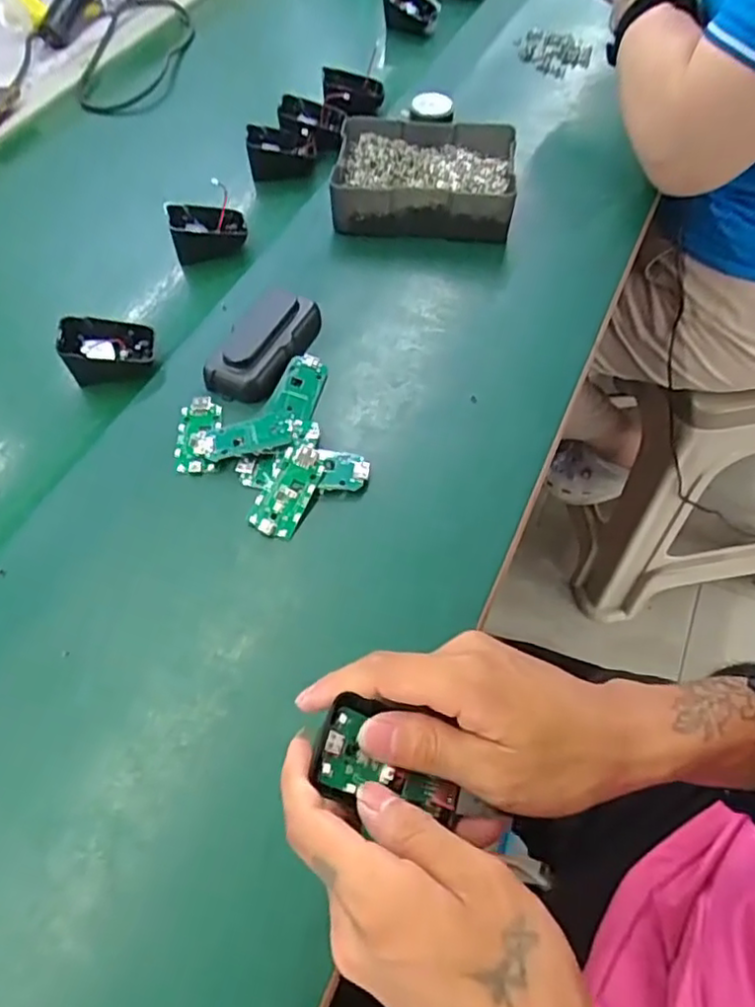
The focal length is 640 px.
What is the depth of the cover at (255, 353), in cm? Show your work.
Edges: (305, 297), (223, 397)
True size ≈ 9.9 cm
Apparent size = √((305 - 223)² + (397 - 297)²) = 129 px
Depth = focal length × true size / apparent size = 640 × 9.9 / 129 = 49.1 cm
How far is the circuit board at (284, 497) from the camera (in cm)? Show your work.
Edges: (311, 444), (265, 535)
True size ≈ 6.7 cm
Apparent size = √((311 - 265)² + (535 - 444)²) = 102 px
Depth = focal length × true size / apparent size = 640 × 6.7 / 102 = 42.0 cm
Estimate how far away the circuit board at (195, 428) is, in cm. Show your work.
Edges: (204, 395), (194, 474)
True size ≈ 5.6 cm
Apparent size = √((204 - 194)² + (474 - 395)²) = 80 px
Depth = focal length × true size / apparent size = 640 × 5.6 / 80 = 44.8 cm
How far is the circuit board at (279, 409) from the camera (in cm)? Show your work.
Edges: (207, 459), (320, 359)
True size ≈ 10.7 cm
Apparent size = √((320 - 207)² + (459 - 359)²) = 151 px
Depth = focal length × true size / apparent size = 640 × 10.7 / 151 = 45.4 cm
